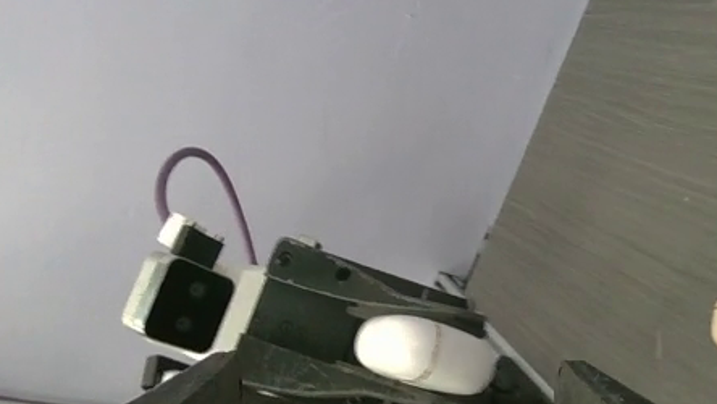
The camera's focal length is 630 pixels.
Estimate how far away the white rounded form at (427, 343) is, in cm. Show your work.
Physical span: about 2.3 cm
Endpoints: (415, 384), (435, 321)
Span in pixels = sqrt((435 - 415)^2 + (384 - 321)^2) = 66 px
Depth = focal length * physical span / span in pixels = 630 * 2.3 / 66 = 22.0 cm
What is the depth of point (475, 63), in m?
0.773
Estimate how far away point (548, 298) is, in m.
0.666
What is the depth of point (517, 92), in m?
0.805
